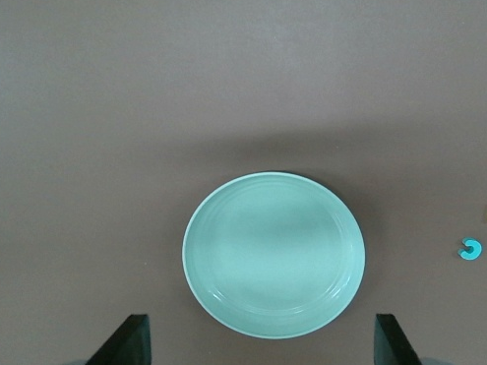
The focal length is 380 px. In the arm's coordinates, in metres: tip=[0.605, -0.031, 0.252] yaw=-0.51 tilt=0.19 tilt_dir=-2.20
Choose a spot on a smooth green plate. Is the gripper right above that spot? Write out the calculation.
Smooth green plate: at (274, 252)
Spot straight below the gripper: (281, 176)
Gap right in the picture ≈ -0.010 m
Gap up in the picture ≈ -0.094 m
Picture right, in the arm's axes = (cos(yaw), sin(yaw)) = (cos(-0.51), sin(-0.51)) = (0.873, -0.488)
Picture up, in the arm's axes = (-sin(yaw), cos(yaw)) = (0.488, 0.873)
Move = gap right × picture right + gap up × picture up = -0.010 × (0.873, -0.488) + (-0.094) × (0.488, 0.873) = (-0.055, -0.077) m
Target = tip + move = (0.605, -0.031) + (-0.055, -0.077) = (0.550, -0.108) m
Length of the move = √((-0.055)² + (-0.077)²) = 0.095 m
Lined up (within 0.02 m)? 0.095 ≥ 0.02, so no
